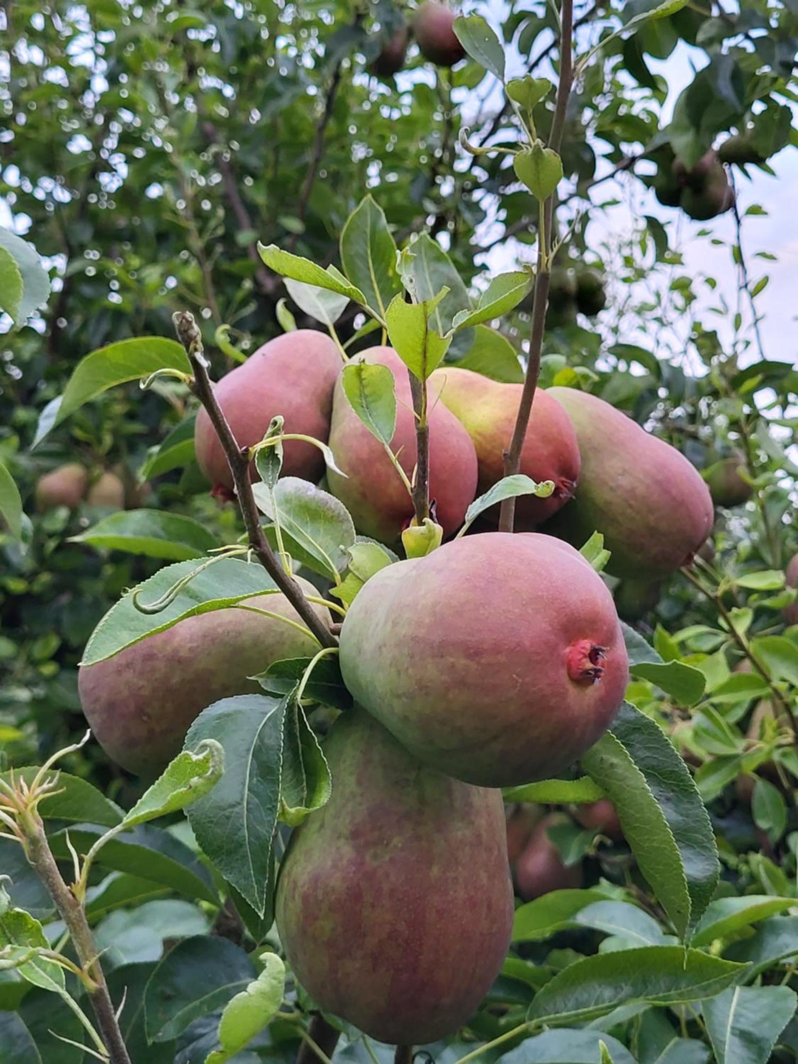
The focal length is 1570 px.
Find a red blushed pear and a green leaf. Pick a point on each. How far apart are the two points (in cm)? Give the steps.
Red blushed pear: pixel (397, 891), depth ≈ 46.0 cm
Green leaf: pixel (658, 813), depth ≈ 47.5 cm
Gap in the image plane ≈ 8.2 cm
Depth gap = 47.5 − 46.0 = 1.5 cm
Straight-line distance = √(gap in the image plane² + depth gap²) = √(8.2² + 1.5²) = 8.3 cm
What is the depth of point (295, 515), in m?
0.500
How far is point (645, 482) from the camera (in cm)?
59.5
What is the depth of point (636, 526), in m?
0.593
